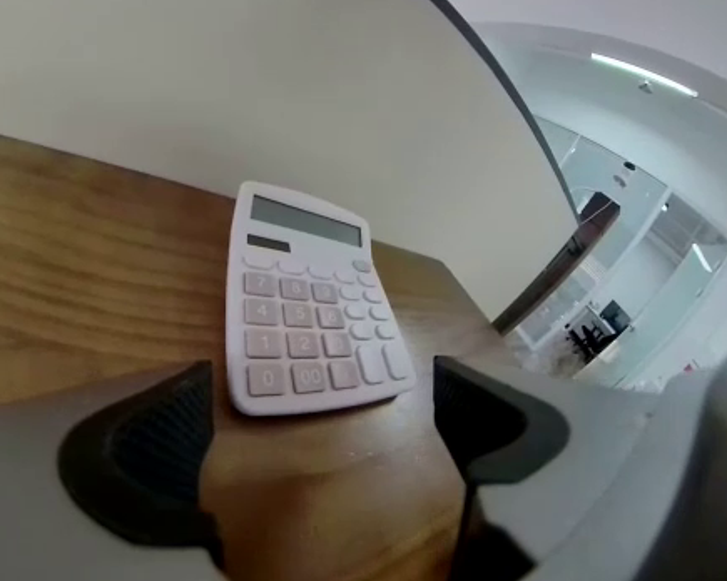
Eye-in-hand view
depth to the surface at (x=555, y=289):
1171 millimeters
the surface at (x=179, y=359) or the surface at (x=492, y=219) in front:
the surface at (x=179, y=359)
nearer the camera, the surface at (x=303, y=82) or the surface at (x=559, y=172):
the surface at (x=303, y=82)
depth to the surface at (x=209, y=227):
163 millimeters
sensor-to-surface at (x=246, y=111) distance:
152 millimeters
